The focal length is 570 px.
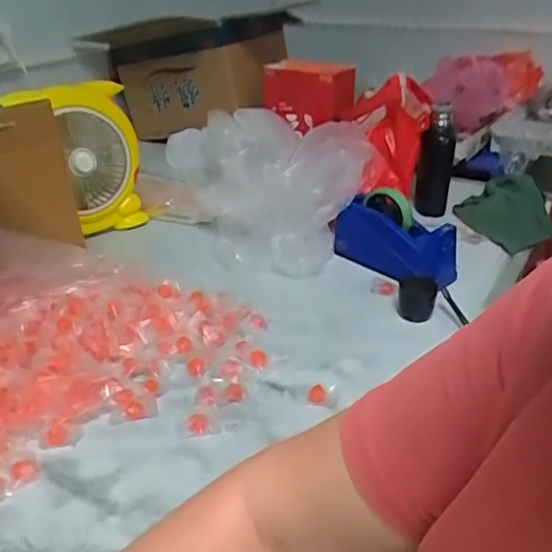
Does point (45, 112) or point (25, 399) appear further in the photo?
point (45, 112)

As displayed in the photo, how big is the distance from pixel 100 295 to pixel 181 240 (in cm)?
40.7

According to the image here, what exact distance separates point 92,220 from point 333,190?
0.434 metres

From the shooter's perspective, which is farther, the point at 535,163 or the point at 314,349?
the point at 535,163

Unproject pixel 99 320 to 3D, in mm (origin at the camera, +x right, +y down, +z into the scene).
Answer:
(-230, 58, 738)

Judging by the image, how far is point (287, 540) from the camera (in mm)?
334

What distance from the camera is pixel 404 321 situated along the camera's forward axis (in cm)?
79.9

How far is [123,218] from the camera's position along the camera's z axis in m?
1.049

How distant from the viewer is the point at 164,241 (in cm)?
113.0

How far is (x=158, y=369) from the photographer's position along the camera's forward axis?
0.694 meters

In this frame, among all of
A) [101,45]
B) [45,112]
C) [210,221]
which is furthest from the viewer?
[101,45]

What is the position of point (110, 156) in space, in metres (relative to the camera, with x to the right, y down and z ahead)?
(-0.308, -0.222, 1.051)

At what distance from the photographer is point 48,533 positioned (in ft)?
1.693

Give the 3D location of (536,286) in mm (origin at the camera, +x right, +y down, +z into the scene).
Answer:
(120, 5, 262)

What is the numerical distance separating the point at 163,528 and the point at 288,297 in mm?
509

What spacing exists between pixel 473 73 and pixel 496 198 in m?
0.395

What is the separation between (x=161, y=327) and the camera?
75.7 cm

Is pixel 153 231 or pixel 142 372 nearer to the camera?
pixel 142 372

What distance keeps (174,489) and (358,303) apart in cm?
39.5

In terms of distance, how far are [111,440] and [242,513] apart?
1.059ft

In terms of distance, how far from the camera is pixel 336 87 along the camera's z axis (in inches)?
49.27

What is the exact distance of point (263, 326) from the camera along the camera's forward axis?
2.546ft

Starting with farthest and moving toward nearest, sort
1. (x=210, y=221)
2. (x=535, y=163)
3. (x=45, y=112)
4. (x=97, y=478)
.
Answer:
(x=535, y=163) → (x=210, y=221) → (x=45, y=112) → (x=97, y=478)
